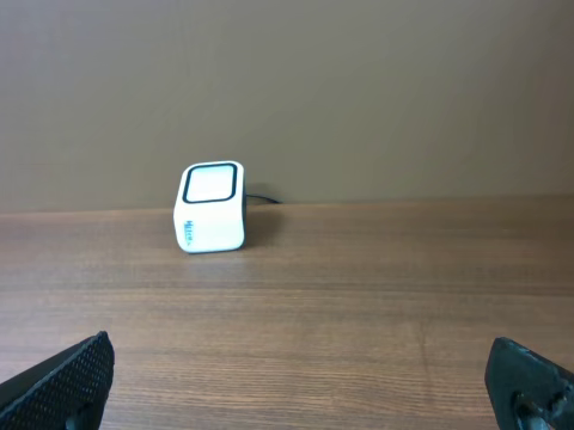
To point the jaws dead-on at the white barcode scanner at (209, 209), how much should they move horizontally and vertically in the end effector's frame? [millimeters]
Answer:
Left by 119 mm / down by 132 mm.
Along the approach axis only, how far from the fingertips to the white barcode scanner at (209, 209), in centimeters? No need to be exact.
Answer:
39 cm.
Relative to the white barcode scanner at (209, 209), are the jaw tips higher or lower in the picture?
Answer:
Lower.
